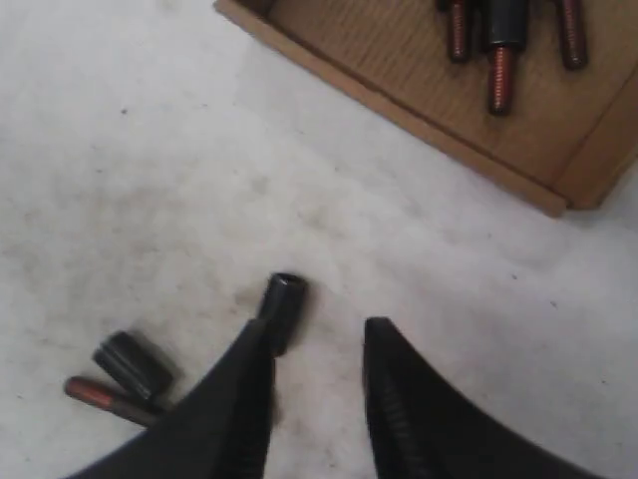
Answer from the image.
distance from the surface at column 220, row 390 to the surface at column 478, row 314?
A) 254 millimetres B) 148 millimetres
B

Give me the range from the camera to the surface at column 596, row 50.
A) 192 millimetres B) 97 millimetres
A

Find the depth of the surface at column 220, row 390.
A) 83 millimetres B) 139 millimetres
A

